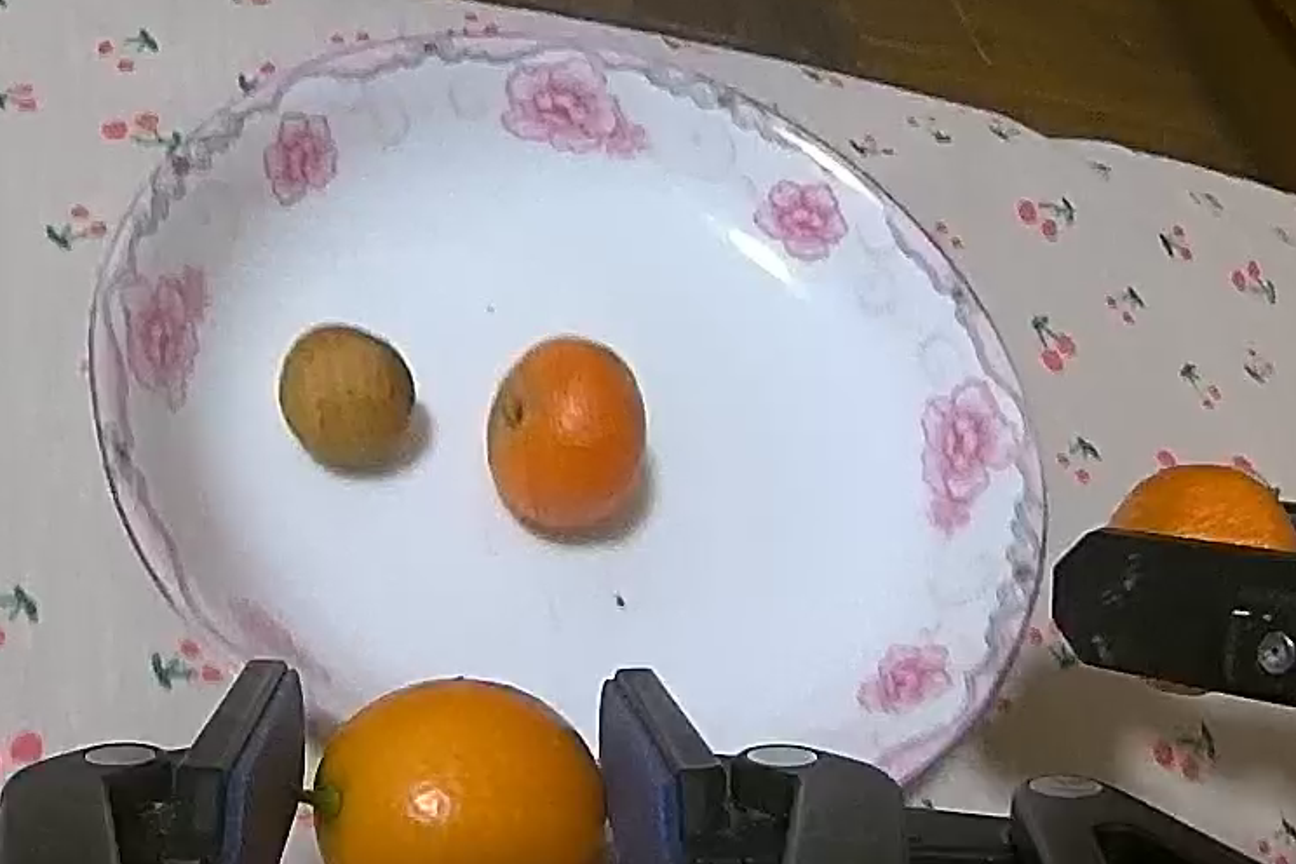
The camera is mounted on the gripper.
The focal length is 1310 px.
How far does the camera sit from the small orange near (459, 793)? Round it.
14 centimetres

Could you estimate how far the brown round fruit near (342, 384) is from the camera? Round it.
24 centimetres

